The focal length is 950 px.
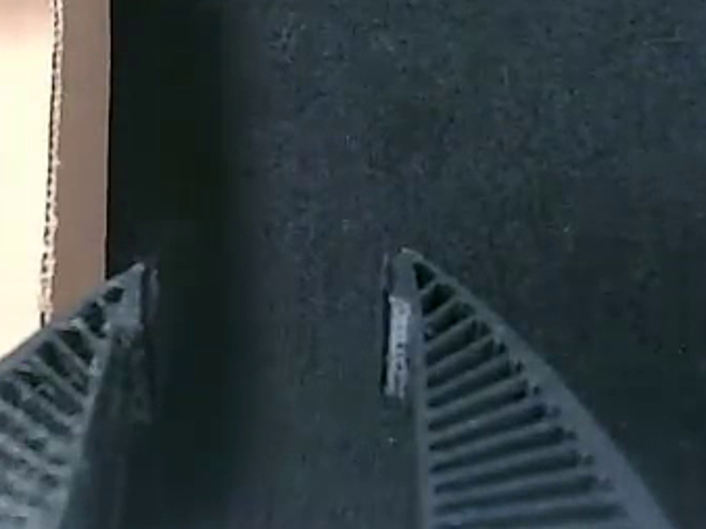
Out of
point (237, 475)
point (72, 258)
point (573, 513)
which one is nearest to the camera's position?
point (573, 513)

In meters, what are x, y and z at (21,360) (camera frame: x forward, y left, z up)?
(0.109, 0.039, -0.011)

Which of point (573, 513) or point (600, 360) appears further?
point (600, 360)

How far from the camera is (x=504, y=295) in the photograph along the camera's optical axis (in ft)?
0.65

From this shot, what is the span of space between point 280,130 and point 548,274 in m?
0.06

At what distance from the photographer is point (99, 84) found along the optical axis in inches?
7.75

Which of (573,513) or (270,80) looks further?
(270,80)

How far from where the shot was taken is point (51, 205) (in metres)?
0.15

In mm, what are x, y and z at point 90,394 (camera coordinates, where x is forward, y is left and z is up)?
(107, 30, -15)

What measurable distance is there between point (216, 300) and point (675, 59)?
11.2 centimetres

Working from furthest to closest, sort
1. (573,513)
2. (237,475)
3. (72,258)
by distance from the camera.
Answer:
1. (237,475)
2. (72,258)
3. (573,513)

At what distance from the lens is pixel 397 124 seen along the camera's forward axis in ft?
0.69

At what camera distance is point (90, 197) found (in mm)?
185

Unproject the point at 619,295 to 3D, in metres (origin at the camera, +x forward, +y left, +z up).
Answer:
(0.198, -0.053, -0.006)

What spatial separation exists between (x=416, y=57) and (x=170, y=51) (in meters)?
0.06

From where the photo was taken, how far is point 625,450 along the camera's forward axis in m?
0.19

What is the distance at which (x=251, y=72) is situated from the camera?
213mm

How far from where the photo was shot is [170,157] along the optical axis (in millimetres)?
208

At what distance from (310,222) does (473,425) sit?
0.10 m

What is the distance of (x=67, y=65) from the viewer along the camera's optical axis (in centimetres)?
17.1

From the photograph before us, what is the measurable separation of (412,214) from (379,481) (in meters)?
0.06
